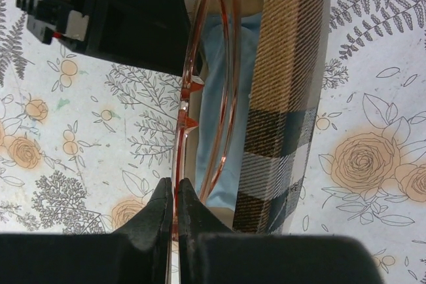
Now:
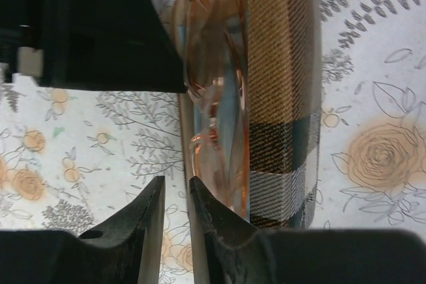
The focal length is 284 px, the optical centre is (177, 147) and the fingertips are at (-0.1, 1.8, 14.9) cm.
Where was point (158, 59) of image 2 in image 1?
[176, 44]
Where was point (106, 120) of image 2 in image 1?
[113, 98]
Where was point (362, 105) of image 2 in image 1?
[352, 112]
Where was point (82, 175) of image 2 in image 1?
[80, 149]
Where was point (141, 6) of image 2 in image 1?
out of view
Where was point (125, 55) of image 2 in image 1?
[149, 36]
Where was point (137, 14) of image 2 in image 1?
out of view
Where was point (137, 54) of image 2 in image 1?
[159, 37]
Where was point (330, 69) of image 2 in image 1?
[328, 76]
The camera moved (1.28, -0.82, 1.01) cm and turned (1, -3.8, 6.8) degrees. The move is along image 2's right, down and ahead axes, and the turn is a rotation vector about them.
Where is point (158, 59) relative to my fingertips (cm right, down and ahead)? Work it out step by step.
Same point in image 1: (176, 44)
Lens distortion: small
With the camera's turn undone = (176, 44) rotated by (-1, 3.8, -6.8) degrees = (183, 49)
Parallax in x = 183 - 158 = 25 px
Pixels from centre = 183 - 177 = 6 px
Depth = (focal length · move right - pixels from centre · move ahead) / parallax = (284 · 1.28 - 6 · 1.01) / 25 = (363.52 - 6.06) / 25 = 357.46 / 25 = 14.3 cm
Right of the camera = (x - centre x) · depth / focal length = (158 - 177) · 14.3 / 284 = -1.0 cm
Down from the camera = (y - centre y) · depth / focal length = (59 - 147) · 14.3 / 284 = -4.4 cm
From the fingertips = (right, down, depth) - fingertips = (-1.0, -4.4, 14.3) - (-0.1, 1.8, 14.9) = (-0.9, -6.2, -0.6) cm
Between the fingers? no
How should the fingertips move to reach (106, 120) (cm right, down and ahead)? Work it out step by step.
Same point in image 1: (113, 98)
Lens distortion: small
With the camera's turn undone = (113, 98) rotated by (-1, 3.8, -6.8) degrees = (128, 110)
Parallax in x = 128 - 106 = 22 px
Pixels from centre = 128 - 177 = -49 px
Depth = (focal length · move right - pixels from centre · move ahead) / parallax = (284 · 1.28 - (-49) · 1.01) / 22 = (363.52 - (-49.49)) / 22 = 413.01 / 22 = 18.8 cm
Right of the camera = (x - centre x) · depth / focal length = (106 - 177) · 18.8 / 284 = -4.7 cm
Down from the camera = (y - centre y) · depth / focal length = (120 - 147) · 18.8 / 284 = -1.8 cm
From the fingertips = (right, down, depth) - fingertips = (-4.7, -1.8, 18.8) - (-0.1, 1.8, 14.9) = (-4.6, -3.6, 3.9) cm
Between the fingers? no
